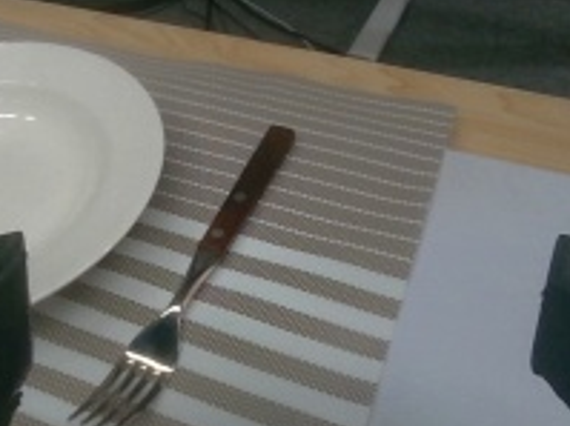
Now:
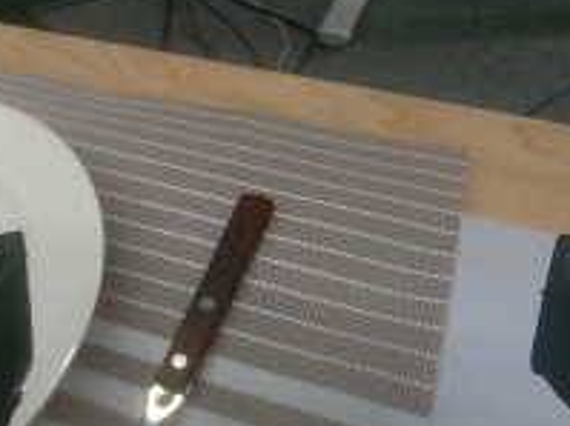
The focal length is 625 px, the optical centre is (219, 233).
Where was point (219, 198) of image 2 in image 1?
[252, 132]
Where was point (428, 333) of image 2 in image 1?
[408, 225]
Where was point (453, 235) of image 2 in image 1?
[437, 162]
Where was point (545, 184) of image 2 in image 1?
[518, 135]
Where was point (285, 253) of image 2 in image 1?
[301, 169]
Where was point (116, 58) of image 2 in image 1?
[169, 36]
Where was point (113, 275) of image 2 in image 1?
[166, 181]
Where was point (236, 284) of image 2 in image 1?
[262, 187]
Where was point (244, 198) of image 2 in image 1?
[272, 129]
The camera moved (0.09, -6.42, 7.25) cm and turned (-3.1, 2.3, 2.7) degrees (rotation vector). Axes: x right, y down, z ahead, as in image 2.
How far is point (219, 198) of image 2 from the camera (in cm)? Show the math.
Match in image 1: (252, 132)
Lens distortion: small
With the camera's turn undone = (252, 132) rotated by (3.1, -2.3, -2.7) degrees = (221, 96)
Shift in y = 96 - 198 = -102 px
Pixels from centre = 96 - 233 = -137 px
Depth = (focal length · move down - pixels from centre · move ahead) / shift = (625 · (-6.42) - (-137) · 7.25) / (-102) = (-4012.5 - (-993.25)) / (-102) = -3019.25 / (-102) = 29.6 cm
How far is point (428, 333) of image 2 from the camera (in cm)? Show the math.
Match in image 1: (408, 225)
Lens distortion: small
With the camera's turn undone = (408, 225) rotated by (3.1, -2.3, -2.7) degrees = (380, 183)
Shift in y = 183 - 333 = -150 px
Pixels from centre = 183 - 233 = -50 px
Depth = (focal length · move down - pixels from centre · move ahead) / shift = (625 · (-6.42) - (-50) · 7.25) / (-150) = (-4012.5 - (-362.5)) / (-150) = -3650 / (-150) = 24.3 cm
